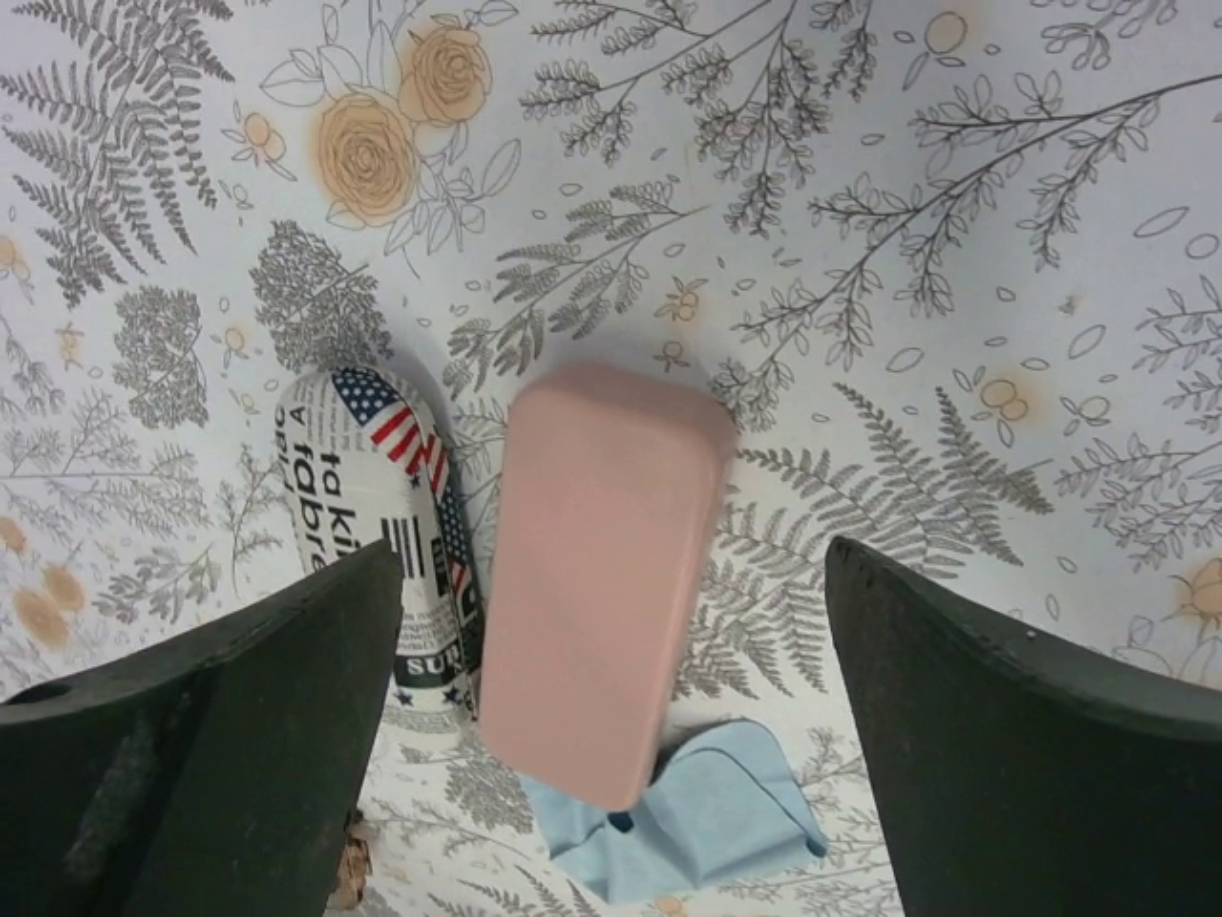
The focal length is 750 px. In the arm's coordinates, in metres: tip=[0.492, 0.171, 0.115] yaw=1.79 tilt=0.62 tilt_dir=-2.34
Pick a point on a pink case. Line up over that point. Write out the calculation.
Pink case: at (617, 457)
Spot straight below the gripper: (706, 449)
Offset right in the image ≈ -0.026 m
Offset up in the image ≈ -0.005 m
Image right, in the arm's axes = (cos(yaw), sin(yaw)) = (cos(1.79), sin(1.79)) = (-0.217, 0.976)
Image up, in the arm's axes = (-sin(yaw), cos(yaw)) = (-0.976, -0.217)
Move = offset right * image right + offset up * image up = -0.026 * (-0.217, 0.976) + (-0.005) * (-0.976, -0.217) = (0.011, -0.024) m
Target = tip + move = (0.492, 0.171) + (0.011, -0.024) = (0.503, 0.147) m
Distance to move = sqrt(0.011^2 + (-0.024)^2) = 0.026 m
Lined up to begin with (within 0.02 m)? 0.026 >= 0.02, so no
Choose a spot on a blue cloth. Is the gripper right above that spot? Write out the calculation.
Blue cloth: at (722, 816)
Spot straight below the gripper: (706, 449)
Offset right in the image ≈ 0.003 m
Offset up in the image ≈ -0.172 m
Image right, in the arm's axes = (cos(yaw), sin(yaw)) = (cos(1.79), sin(1.79)) = (-0.217, 0.976)
Image up, in the arm's axes = (-sin(yaw), cos(yaw)) = (-0.976, -0.217)
Move = offset right * image right + offset up * image up = 0.003 * (-0.217, 0.976) + (-0.172) * (-0.976, -0.217) = (0.167, 0.040) m
Target = tip + move = (0.492, 0.171) + (0.167, 0.040) = (0.659, 0.211) m
Distance to move = sqrt(0.167^2 + 0.040^2) = 0.172 m
Lined up (within 0.02 m)? 0.172 >= 0.02, so no
